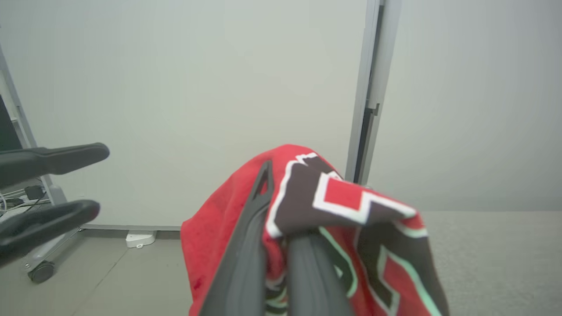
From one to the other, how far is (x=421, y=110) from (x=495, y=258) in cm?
43.0

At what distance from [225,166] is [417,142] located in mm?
586

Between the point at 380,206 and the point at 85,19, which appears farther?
the point at 85,19

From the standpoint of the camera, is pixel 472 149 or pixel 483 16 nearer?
pixel 483 16

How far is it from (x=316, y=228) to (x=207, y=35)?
58.8cm

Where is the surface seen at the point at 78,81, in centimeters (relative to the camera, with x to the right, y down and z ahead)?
(-54.8, -20.6, 56.5)

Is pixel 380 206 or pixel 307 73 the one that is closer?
pixel 380 206

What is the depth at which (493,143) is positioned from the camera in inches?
24.82

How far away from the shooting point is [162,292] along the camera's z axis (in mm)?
615

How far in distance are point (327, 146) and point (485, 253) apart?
0.417 m

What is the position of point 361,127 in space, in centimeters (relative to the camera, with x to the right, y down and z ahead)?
(23.9, -8.6, 61.9)

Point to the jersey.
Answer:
(351, 206)

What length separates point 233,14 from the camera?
505mm

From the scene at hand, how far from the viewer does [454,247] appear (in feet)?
1.001

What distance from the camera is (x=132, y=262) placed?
0.710m

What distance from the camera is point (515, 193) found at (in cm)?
70.6

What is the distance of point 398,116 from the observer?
0.602 m

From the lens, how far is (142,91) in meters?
0.576
